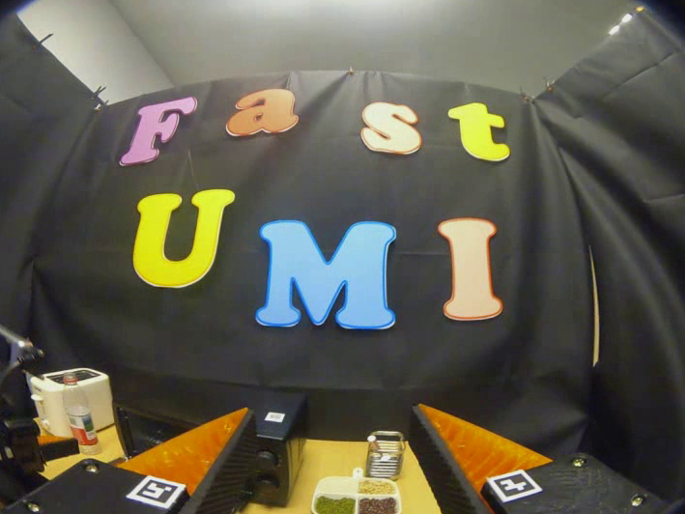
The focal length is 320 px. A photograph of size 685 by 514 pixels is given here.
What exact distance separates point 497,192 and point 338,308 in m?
0.563

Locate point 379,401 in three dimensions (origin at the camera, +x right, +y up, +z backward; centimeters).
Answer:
(9.1, -38.6, -65.8)

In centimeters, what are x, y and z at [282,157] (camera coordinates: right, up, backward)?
(-15.9, 30.7, -79.2)

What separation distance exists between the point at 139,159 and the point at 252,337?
74.1cm

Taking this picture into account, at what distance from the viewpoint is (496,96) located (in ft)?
2.876

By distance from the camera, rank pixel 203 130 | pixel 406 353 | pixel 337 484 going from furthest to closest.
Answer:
pixel 203 130, pixel 406 353, pixel 337 484

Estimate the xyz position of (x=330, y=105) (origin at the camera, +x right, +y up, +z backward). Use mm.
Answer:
(-30, 522, -839)

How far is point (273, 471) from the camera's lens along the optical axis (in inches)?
14.33

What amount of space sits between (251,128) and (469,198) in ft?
2.146

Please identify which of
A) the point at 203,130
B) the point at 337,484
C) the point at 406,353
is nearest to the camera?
the point at 337,484

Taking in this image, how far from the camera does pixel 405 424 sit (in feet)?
2.120

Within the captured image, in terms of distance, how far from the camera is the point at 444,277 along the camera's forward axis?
2.360 ft

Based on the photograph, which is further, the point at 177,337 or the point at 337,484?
the point at 177,337

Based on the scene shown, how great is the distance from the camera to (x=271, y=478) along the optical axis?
1.184 feet

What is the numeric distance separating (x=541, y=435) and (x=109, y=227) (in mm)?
1473

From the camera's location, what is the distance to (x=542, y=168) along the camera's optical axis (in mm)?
789

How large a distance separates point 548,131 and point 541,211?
1.250ft

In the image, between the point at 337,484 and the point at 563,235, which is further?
the point at 563,235

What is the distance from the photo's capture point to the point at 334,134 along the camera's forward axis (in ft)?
2.653

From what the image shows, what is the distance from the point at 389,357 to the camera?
679 millimetres

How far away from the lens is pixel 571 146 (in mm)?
739

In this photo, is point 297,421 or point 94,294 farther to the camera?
point 94,294

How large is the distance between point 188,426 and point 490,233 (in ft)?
2.708
